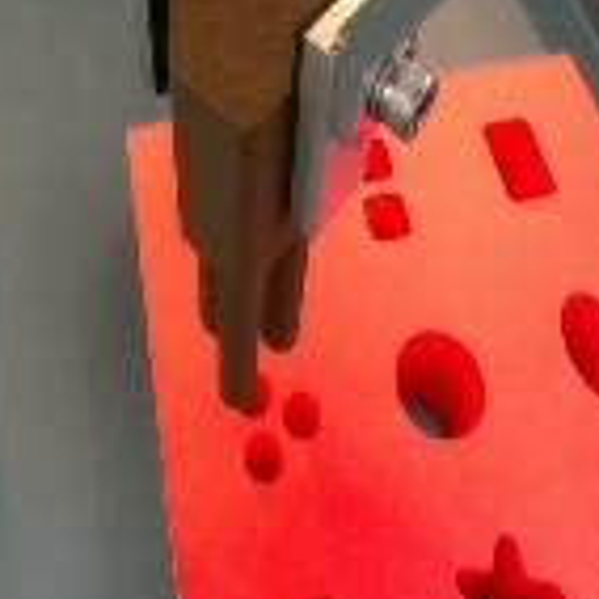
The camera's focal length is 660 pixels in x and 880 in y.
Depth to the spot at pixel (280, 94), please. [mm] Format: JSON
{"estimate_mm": 118}
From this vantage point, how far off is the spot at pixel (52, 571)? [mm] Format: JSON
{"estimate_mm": 270}
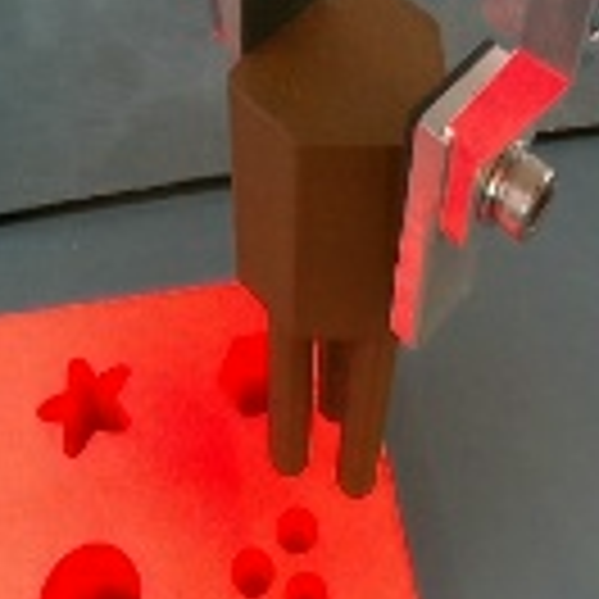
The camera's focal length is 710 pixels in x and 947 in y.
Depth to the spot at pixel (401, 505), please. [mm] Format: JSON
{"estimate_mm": 313}
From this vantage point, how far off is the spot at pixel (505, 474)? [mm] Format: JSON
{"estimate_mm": 322}
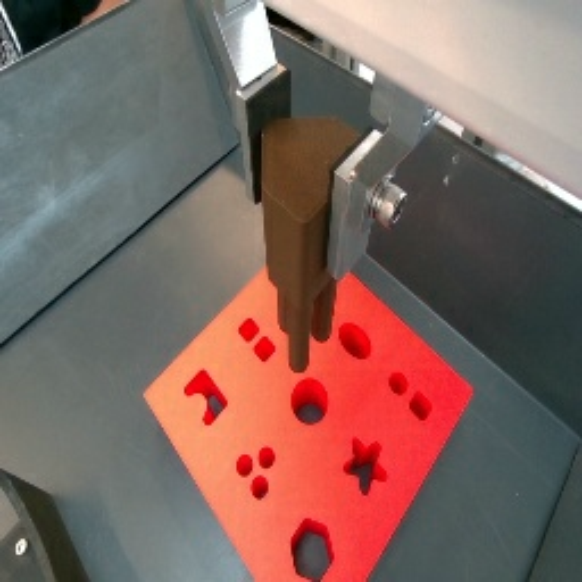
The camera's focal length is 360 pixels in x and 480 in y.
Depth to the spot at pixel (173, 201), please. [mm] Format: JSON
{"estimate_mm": 533}
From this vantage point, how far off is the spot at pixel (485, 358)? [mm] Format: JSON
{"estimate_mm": 400}
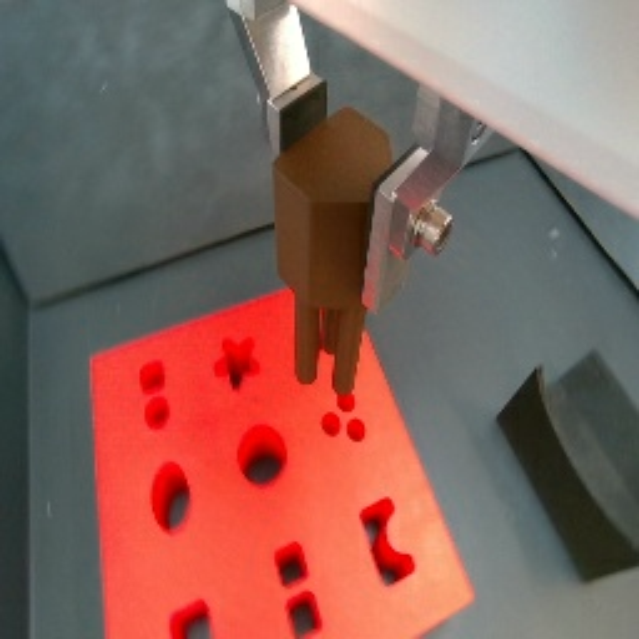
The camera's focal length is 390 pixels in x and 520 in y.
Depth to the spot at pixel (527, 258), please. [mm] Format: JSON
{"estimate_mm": 463}
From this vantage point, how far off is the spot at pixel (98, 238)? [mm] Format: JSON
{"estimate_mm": 399}
